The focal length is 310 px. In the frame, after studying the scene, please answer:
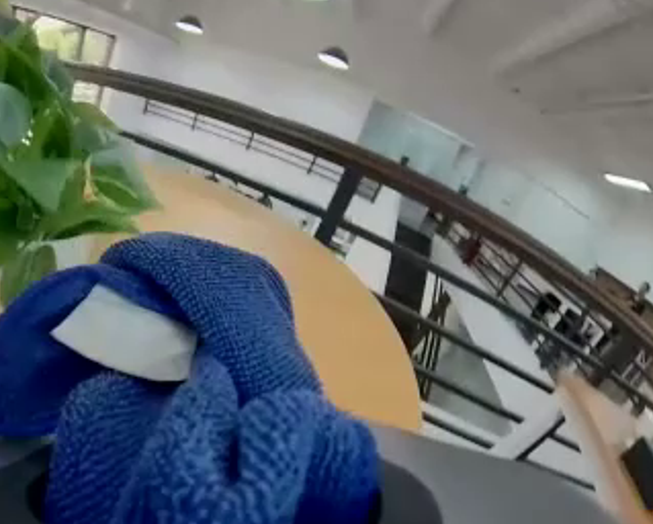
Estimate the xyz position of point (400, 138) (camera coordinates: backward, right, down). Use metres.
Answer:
(-6.544, 1.638, -2.539)

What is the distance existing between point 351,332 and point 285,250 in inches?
9.40

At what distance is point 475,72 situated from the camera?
5.564 m

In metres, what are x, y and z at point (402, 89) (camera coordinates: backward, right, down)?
(-5.862, 1.647, -3.295)

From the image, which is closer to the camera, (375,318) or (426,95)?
(375,318)

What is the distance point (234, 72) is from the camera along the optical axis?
569.5cm

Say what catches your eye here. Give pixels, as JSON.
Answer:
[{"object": "cloth", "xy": [162, 420]}, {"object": "plant", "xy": [11, 166]}]

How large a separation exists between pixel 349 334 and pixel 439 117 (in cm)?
670.4

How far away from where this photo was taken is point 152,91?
0.883 metres

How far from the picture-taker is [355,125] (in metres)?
6.160

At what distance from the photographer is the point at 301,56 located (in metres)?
5.563

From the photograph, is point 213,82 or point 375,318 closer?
point 375,318

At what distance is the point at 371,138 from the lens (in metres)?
6.516

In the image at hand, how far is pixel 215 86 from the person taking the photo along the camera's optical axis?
19.132 ft

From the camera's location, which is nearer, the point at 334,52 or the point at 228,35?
the point at 334,52

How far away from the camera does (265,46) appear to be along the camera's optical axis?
544.9 cm

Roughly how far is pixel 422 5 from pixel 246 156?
14.460ft

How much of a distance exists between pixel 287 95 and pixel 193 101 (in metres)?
5.794
